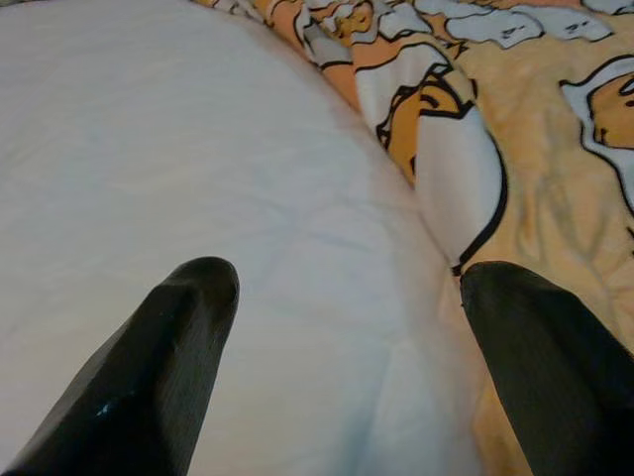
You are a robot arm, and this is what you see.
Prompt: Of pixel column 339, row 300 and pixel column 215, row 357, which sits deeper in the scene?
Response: Pixel column 339, row 300

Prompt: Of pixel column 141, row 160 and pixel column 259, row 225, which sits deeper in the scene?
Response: Pixel column 141, row 160

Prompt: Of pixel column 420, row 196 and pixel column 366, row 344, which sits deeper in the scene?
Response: Pixel column 420, row 196

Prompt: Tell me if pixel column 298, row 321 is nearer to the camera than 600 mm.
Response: Yes

